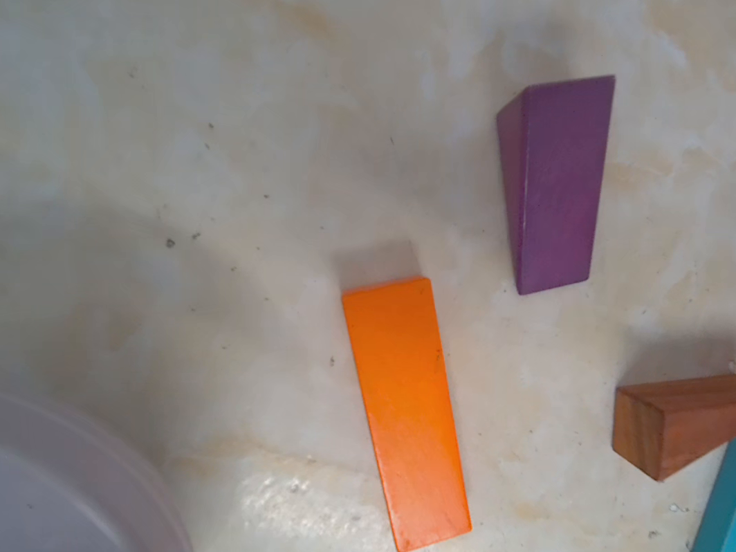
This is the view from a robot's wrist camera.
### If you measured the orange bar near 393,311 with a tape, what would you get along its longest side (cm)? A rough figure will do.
Approximately 9 centimeters.

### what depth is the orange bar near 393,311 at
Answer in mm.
Approximately 150 millimeters.

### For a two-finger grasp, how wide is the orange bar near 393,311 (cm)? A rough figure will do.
Approximately 3 centimeters.

